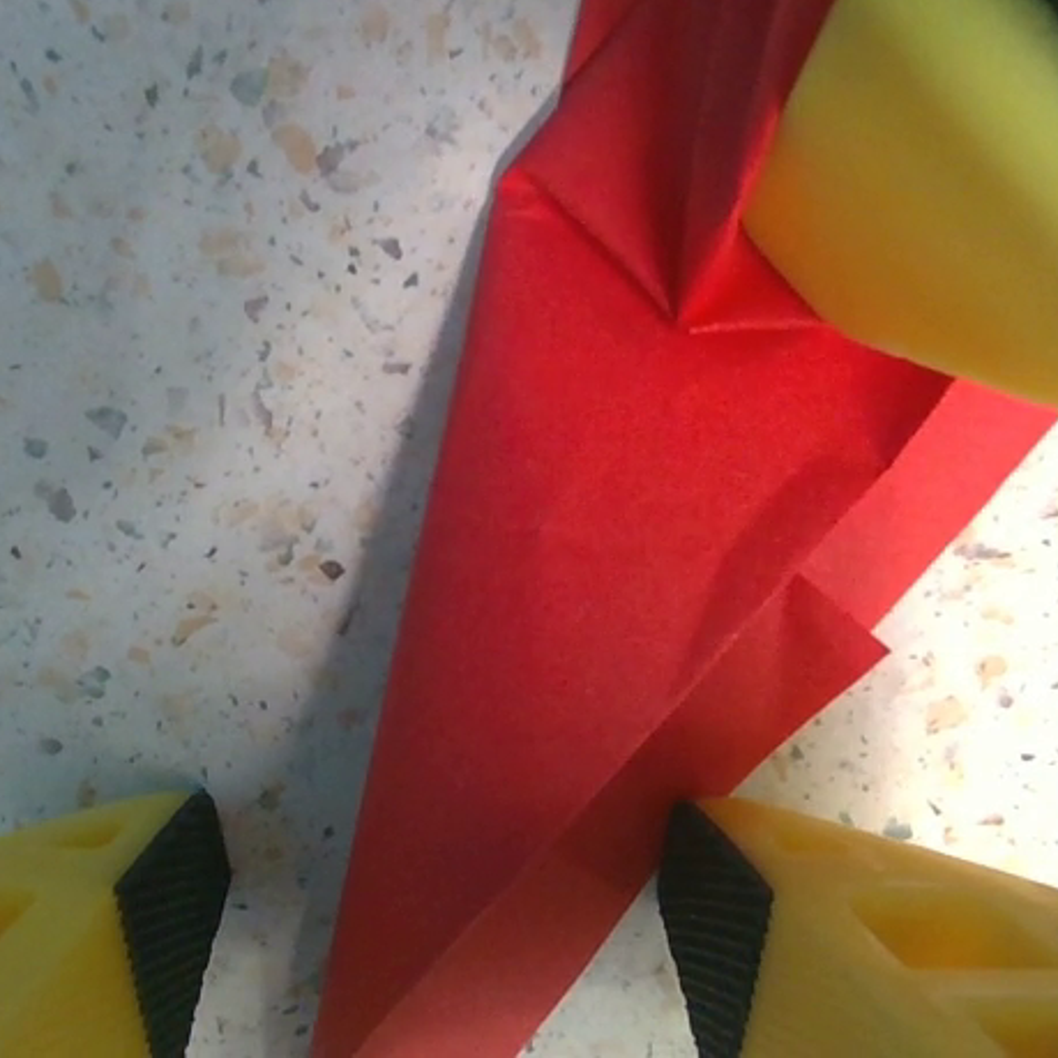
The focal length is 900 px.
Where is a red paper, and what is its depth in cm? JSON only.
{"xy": [692, 487], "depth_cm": 7.7}
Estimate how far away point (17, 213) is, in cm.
8.2
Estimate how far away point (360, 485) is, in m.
0.09
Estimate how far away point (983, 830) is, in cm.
9.0
